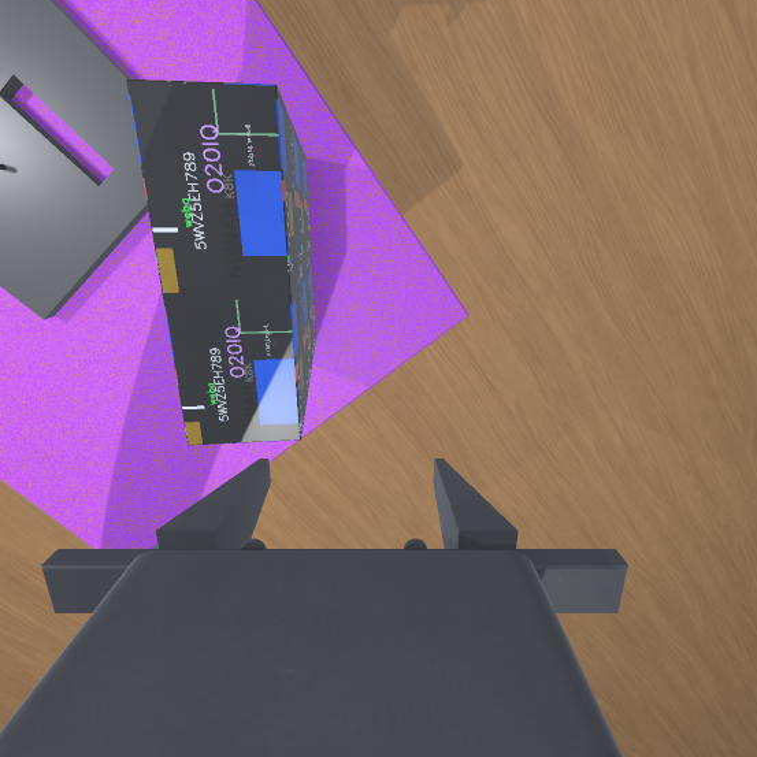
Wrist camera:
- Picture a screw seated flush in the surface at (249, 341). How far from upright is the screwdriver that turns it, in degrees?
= 0
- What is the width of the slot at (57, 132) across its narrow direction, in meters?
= 0.021
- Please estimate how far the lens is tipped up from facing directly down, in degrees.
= 21
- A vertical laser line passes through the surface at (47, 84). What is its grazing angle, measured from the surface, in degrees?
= 90
